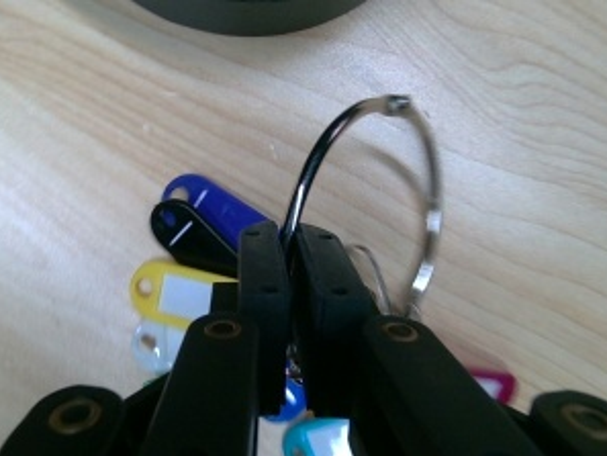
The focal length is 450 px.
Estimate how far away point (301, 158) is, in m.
0.162
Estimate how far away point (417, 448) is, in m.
0.053
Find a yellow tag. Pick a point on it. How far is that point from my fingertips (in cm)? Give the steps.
Where the fingertips would meet: pixel (283, 271), depth ~ 11.2 cm
Yellow tag: pixel (172, 287), depth ~ 14.1 cm
Forward = object depth - fingertip depth = 14.1 - 11.2 = 2.9 cm
Right of the fingertips ~ -3.3 cm
Down from the fingertips ~ 0.7 cm
Total distance = sqrt(forward**2 + right**2 + down**2) = sqrt(2.9**2 + (-3.3)**2 + 0.7**2) = 4.4 cm
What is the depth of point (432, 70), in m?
0.161
